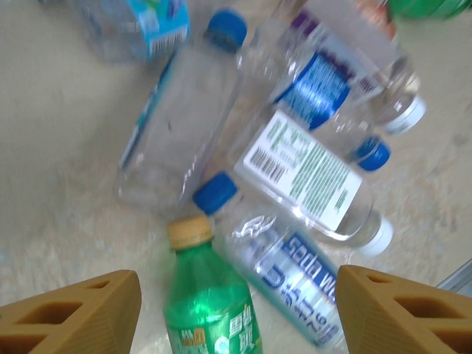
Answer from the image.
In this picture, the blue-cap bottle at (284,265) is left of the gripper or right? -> right
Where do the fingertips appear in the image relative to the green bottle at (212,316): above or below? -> above
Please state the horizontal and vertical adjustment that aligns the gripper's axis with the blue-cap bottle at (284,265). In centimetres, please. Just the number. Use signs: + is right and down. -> [3.3, 6.8]
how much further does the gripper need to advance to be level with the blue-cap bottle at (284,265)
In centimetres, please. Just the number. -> 7.8
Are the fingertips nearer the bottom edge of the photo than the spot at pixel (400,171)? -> yes
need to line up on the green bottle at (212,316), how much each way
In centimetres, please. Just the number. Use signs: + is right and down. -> [-1.4, 8.2]
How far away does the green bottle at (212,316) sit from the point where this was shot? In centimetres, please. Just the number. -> 17.4
